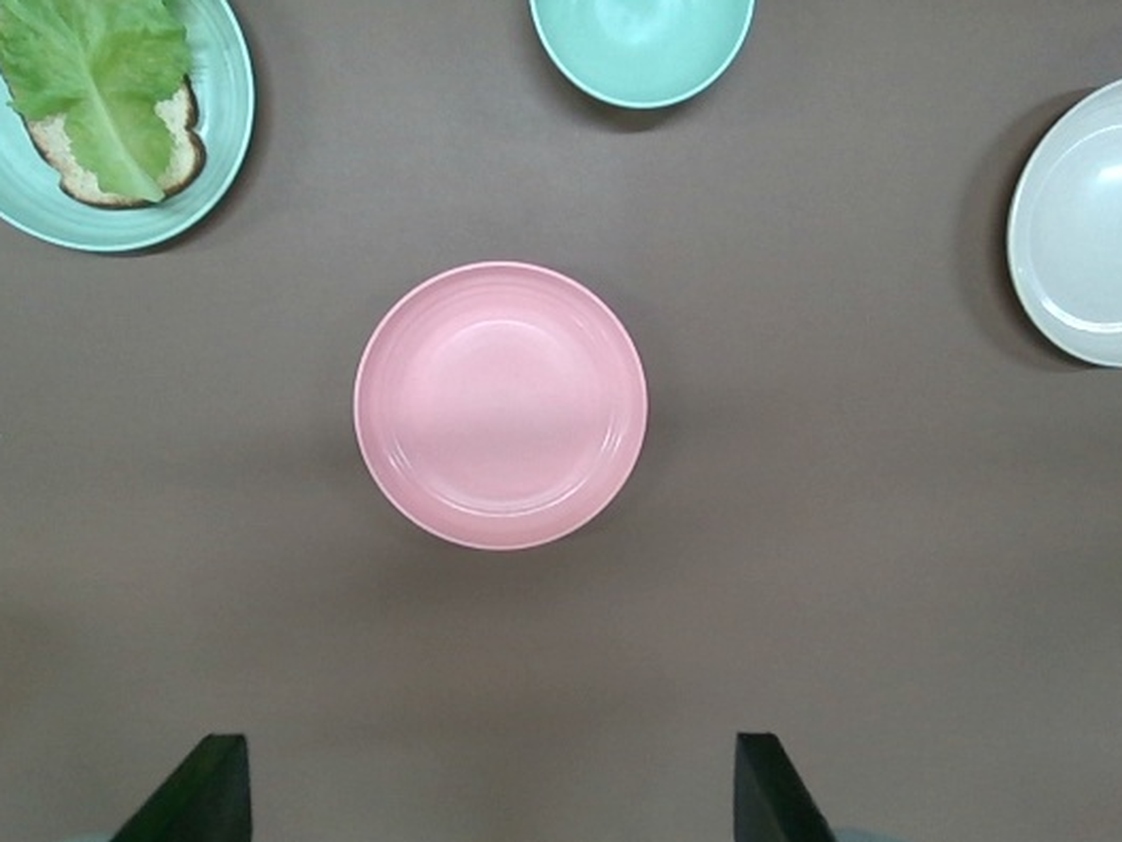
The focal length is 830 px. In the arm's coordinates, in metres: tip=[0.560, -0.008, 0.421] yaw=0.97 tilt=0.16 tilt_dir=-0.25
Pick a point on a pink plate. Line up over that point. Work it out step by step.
Pink plate: at (502, 407)
Where the gripper would land: (496, 385)
Gap right in the image: about 0.003 m
Gap up in the image: about -0.015 m
Image right, in the arm's axes = (cos(yaw), sin(yaw)) = (cos(0.97), sin(0.97)) = (0.565, 0.825)
Image up, in the arm's axes = (-sin(yaw), cos(yaw)) = (-0.825, 0.565)
Move = gap right * image right + gap up * image up = 0.003 * (0.565, 0.825) + (-0.015) * (-0.825, 0.565) = (0.014, -0.006) m
New position = tip + move = (0.560, -0.008) + (0.014, -0.006) = (0.574, -0.014) m
Length of the move = sqrt(0.014^2 + (-0.006)^2) = 0.015 m
Lined up before the move (within 0.02 m)? 0.015 < 0.02, so yes
